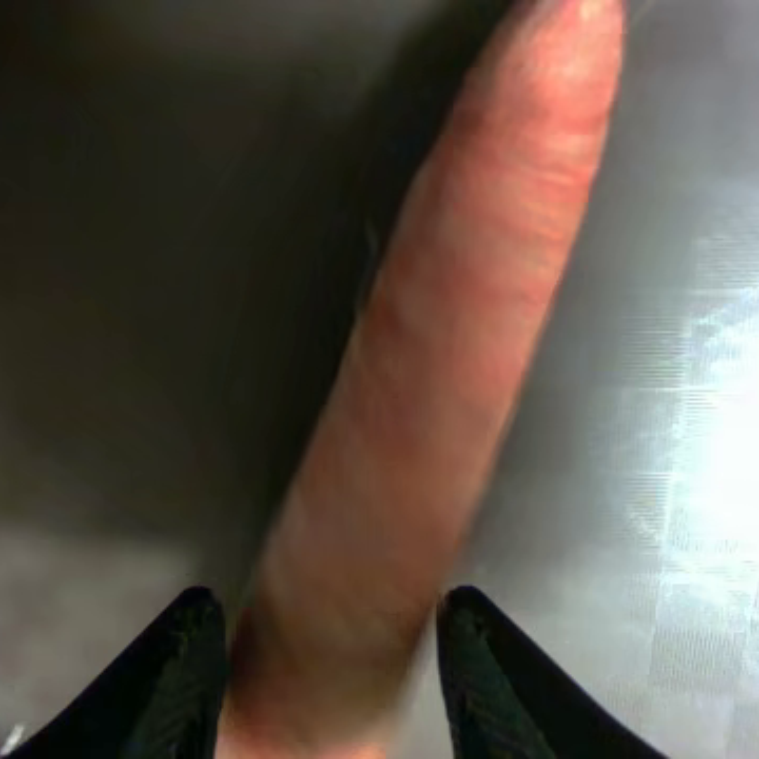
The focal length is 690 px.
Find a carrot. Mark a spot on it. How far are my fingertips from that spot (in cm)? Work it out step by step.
Where the fingertips would meet: pixel (317, 623), depth ≈ 9.5 cm
Carrot: pixel (395, 466), depth ≈ 8.6 cm
Ahead = object depth - fingertip depth = 8.6 - 9.5 = -0.9 cm
Right of the fingertips ≈ 1.0 cm
Down from the fingertips ≈ -2.3 cm
Straight-line distance = √(ahead² + right² + down²) = √((-0.9)² + 1.0² + (-2.3)²) = 2.7 cm
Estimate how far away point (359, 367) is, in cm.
8.5
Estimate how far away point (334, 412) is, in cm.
8.9
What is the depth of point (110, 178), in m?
0.091
